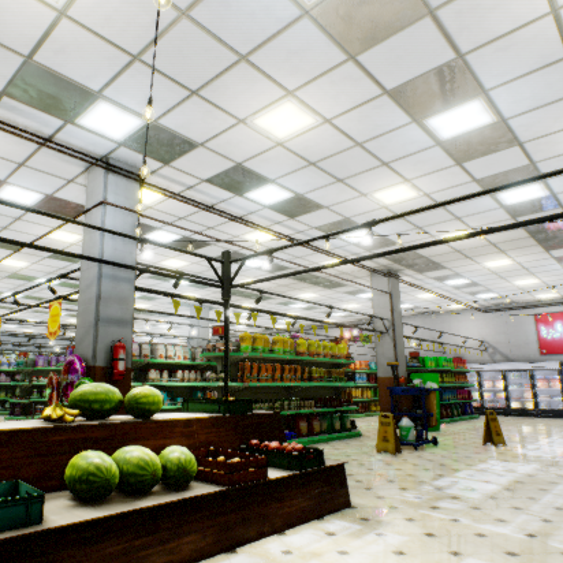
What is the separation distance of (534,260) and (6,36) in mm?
14634

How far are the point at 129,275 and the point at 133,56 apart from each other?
3305 mm

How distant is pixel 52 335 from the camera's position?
25.7 ft

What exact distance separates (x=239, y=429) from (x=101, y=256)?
3.58 metres

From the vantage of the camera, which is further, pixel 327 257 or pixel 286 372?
pixel 327 257

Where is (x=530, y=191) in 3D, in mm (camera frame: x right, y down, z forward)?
(4784, -1743, 9341)

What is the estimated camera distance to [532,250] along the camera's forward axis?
13381mm

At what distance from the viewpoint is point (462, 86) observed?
5965 mm

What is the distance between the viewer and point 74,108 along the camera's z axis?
5.73 meters

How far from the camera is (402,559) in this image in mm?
3444

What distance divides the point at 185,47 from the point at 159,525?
15.6 feet

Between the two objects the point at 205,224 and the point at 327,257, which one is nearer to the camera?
the point at 205,224

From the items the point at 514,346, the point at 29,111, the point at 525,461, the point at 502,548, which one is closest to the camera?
the point at 502,548

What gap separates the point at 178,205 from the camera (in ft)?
29.8

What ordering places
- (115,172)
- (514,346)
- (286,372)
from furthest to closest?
(514,346) → (286,372) → (115,172)

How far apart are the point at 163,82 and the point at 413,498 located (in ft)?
19.3

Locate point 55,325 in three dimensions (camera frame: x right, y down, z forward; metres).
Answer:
(-4.33, 0.85, 7.81)

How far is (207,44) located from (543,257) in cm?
1270

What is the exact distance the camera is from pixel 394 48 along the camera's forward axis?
520cm

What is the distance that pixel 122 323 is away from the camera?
6679 mm

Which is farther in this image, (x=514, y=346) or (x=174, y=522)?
(x=514, y=346)

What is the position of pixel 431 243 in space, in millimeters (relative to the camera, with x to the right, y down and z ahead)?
(1654, -422, 5259)

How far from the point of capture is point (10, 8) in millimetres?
4137
